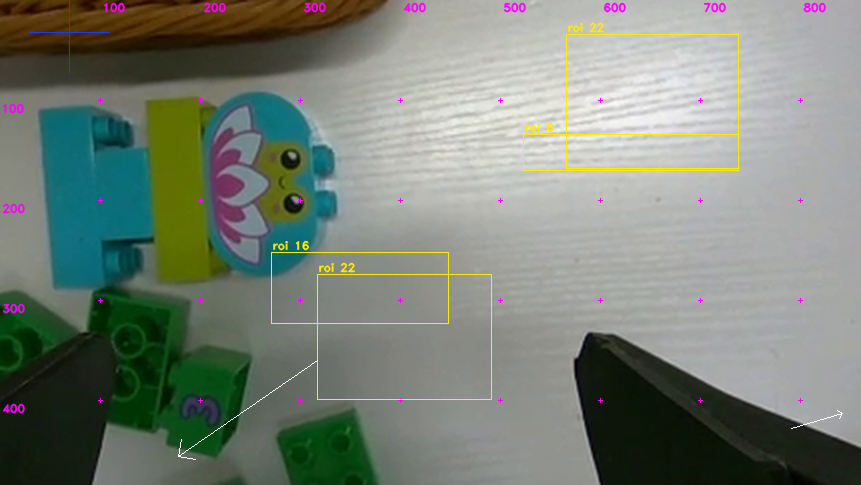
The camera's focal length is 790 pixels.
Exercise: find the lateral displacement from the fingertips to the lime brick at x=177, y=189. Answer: left by 58 millimetres
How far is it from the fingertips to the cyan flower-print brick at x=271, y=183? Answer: about 129 millimetres
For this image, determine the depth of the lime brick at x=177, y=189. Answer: about 271 millimetres
